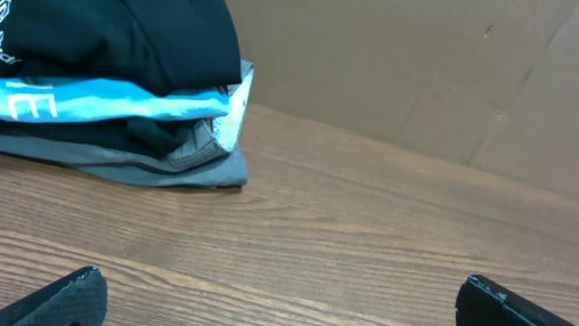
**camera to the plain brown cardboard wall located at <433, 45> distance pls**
552 mm

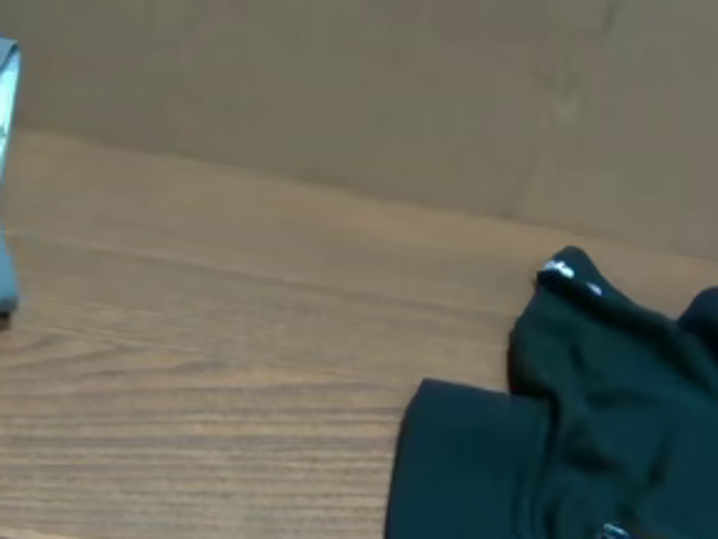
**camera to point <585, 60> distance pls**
649 mm

